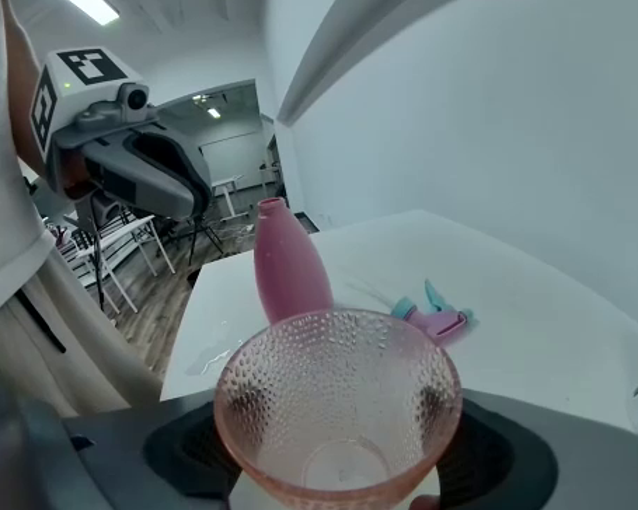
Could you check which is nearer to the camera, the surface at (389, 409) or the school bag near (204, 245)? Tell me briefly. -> I'd need a view that shows the school bag, and this one doesn't.
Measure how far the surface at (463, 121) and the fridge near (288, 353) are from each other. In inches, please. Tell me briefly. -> This photo doesn't show any fridge.
